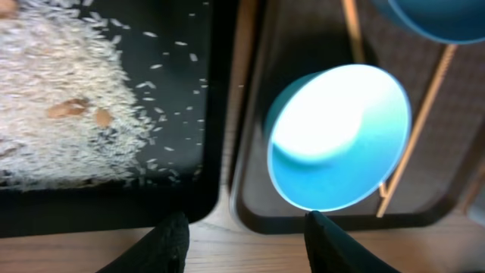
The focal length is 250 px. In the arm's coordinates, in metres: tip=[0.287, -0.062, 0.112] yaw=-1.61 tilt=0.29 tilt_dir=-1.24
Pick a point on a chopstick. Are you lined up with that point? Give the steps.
Chopstick: pixel (449, 52)
Spot straight below the gripper: (204, 129)
Error right in the picture: about 0.238 m
Error up in the picture: about 0.061 m
Picture right, in the arm's axes = (cos(yaw), sin(yaw)) = (cos(-1.61), sin(-1.61)) = (-0.039, -0.999)
Picture up, in the arm's axes = (-sin(yaw), cos(yaw)) = (0.999, -0.039)
Move = error right * picture right + error up * picture up = 0.238 * (-0.039, -0.999) + 0.061 * (0.999, -0.039) = (0.052, -0.240) m
New position = tip + move = (0.287, -0.062) + (0.052, -0.240) = (0.339, -0.302) m
Length of the move = sqrt(0.052^2 + (-0.240)^2) = 0.246 m
Lined up (within 0.02 m)? 0.246 >= 0.02, so no
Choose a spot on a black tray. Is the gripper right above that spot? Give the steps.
Black tray: pixel (304, 48)
Spot straight below the gripper: (204, 129)
Error right in the picture: about 0.084 m
Error up in the picture: about 0.063 m
Picture right, in the arm's axes = (cos(yaw), sin(yaw)) = (cos(-1.61), sin(-1.61)) = (-0.039, -0.999)
Picture up, in the arm's axes = (-sin(yaw), cos(yaw)) = (0.999, -0.039)
Move = error right * picture right + error up * picture up = 0.084 * (-0.039, -0.999) + 0.063 * (0.999, -0.039) = (0.060, -0.086) m
New position = tip + move = (0.287, -0.062) + (0.060, -0.086) = (0.347, -0.148) m
Length of the move = sqrt(0.060^2 + (-0.086)^2) = 0.105 m
Lined up (within 0.02 m)? 0.105 >= 0.02, so no
